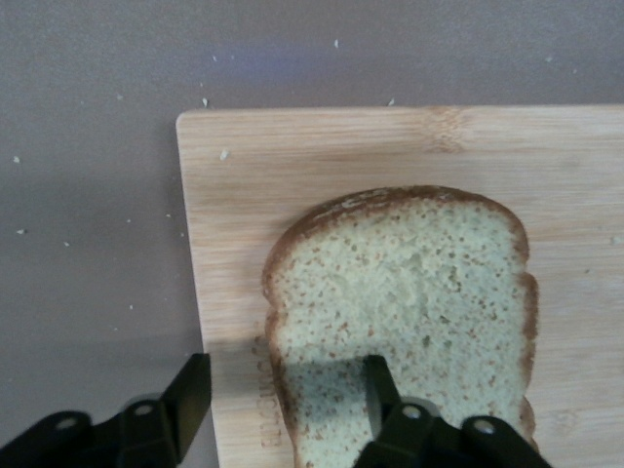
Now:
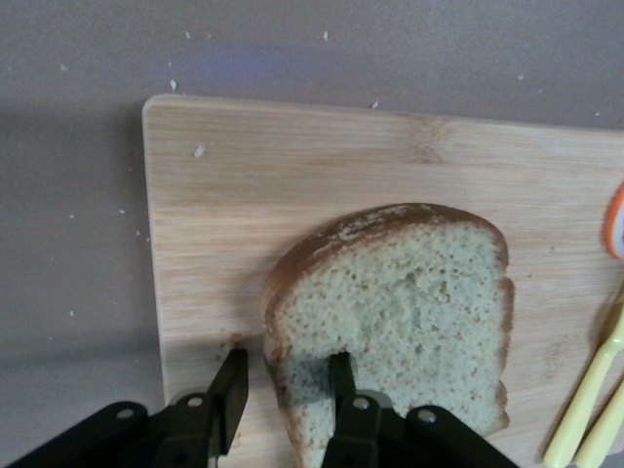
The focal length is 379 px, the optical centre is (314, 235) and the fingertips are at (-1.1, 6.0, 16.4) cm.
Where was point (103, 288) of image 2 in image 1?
[156, 284]
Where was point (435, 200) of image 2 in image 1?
[456, 187]
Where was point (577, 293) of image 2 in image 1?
out of view
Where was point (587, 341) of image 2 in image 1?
out of view
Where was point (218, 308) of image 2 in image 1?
[251, 301]
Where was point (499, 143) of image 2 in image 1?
[526, 127]
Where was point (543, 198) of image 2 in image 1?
[590, 183]
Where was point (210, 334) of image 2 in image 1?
[245, 327]
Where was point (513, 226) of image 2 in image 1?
[556, 215]
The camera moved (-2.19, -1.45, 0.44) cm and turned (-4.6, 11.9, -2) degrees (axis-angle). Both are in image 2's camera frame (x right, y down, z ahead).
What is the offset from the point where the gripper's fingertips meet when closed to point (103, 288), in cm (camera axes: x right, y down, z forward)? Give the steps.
Same point in image 1: (156, 284)
Lens distortion: small
Corrected for the turn = (156, 284) rotated by (4.6, -11.9, 2) degrees = (53, 250)
Disparity in x = 53 - 103 = -50 px
Pixels from centre = 53 - 314 = -261 px
Depth = (focal length · move right - pixels from centre · move ahead) / disparity = (379 · (-2.19) - (-261) · 0.44) / (-50) = (-830.01 - (-114.84)) / (-50) = -715.17 / (-50) = 14.3 cm
Right of the camera = (x - centre x) · depth / focal length = (103 - 314) · 14.3 / 379 = -8.0 cm
Down from the camera = (y - centre y) · depth / focal length = (288 - 235) · 14.3 / 379 = 2.0 cm
Offset = (right, down, depth) - fingertips = (-8.0, 2.0, 14.3) - (-1.1, 6.0, 16.4) = (-6.9, -4.0, -2.1) cm
Between the fingers? no
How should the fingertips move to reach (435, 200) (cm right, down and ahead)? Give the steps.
Same point in image 1: (456, 187)
Lens distortion: small
Corrected for the turn = (456, 187) rotated by (4.6, -11.9, 2) degrees = (375, 163)
Disparity in x = 375 - 435 = -60 px
Pixels from centre = 375 - 314 = 61 px
Depth = (focal length · move right - pixels from centre · move ahead) / disparity = (379 · (-2.19) - 61 · 0.44) / (-60) = (-830.01 - 26.84) / (-60) = -856.85 / (-60) = 14.3 cm
Right of the camera = (x - centre x) · depth / focal length = (435 - 314) · 14.3 / 379 = 4.6 cm
Down from the camera = (y - centre y) · depth / focal length = (200 - 235) · 14.3 / 379 = -1.3 cm
Offset = (right, down, depth) - fingertips = (4.6, -1.3, 14.3) - (-1.1, 6.0, 16.4) = (5.7, -7.3, -2.1) cm
Between the fingers? no
